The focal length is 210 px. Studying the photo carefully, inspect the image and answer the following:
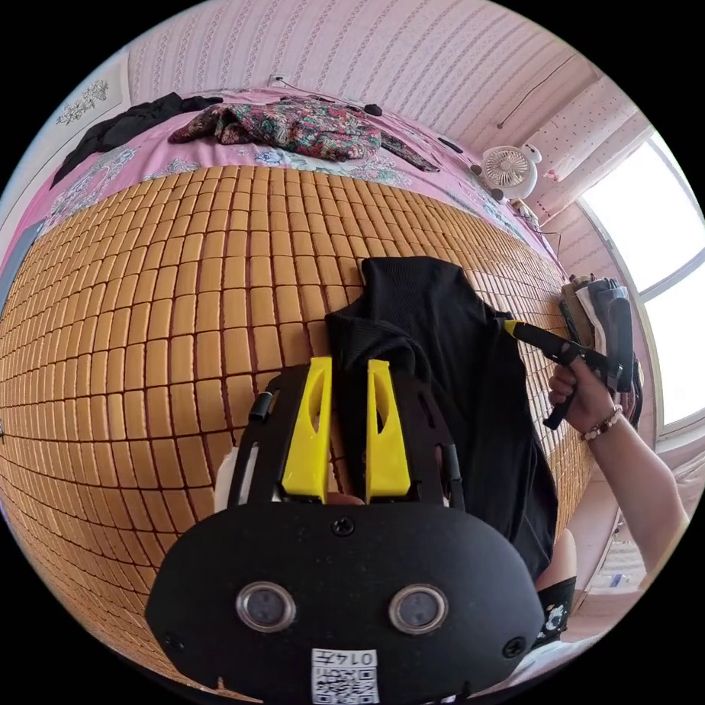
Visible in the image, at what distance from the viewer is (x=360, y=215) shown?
27.9 centimetres

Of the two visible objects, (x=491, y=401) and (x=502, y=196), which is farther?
(x=502, y=196)

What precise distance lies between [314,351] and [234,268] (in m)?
0.117

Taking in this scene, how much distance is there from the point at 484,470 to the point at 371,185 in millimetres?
480

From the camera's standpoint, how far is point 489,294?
33.3cm

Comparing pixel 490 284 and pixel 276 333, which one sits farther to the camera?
pixel 490 284

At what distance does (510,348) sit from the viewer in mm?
266

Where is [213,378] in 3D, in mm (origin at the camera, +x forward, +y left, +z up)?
(150, 111, -20)

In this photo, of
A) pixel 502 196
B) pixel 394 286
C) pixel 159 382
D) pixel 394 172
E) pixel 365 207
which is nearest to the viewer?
pixel 159 382

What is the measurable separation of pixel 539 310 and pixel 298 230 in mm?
578

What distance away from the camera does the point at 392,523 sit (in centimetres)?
4.5

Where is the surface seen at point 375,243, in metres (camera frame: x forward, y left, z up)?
(0.266, -0.030, 0.145)

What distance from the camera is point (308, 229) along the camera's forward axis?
0.772 feet

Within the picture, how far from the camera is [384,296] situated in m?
0.228

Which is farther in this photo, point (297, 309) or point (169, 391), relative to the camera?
point (297, 309)

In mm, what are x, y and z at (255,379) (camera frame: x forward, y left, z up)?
(162, 78, -22)

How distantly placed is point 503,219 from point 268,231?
800mm

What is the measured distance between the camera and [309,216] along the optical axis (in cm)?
24.5

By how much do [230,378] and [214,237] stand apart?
159 millimetres

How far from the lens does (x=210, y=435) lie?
0.444 ft

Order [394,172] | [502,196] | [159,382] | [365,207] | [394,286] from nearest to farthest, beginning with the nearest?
[159,382]
[394,286]
[365,207]
[394,172]
[502,196]

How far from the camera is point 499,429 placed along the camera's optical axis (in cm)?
22.9

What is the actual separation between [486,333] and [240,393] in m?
0.312
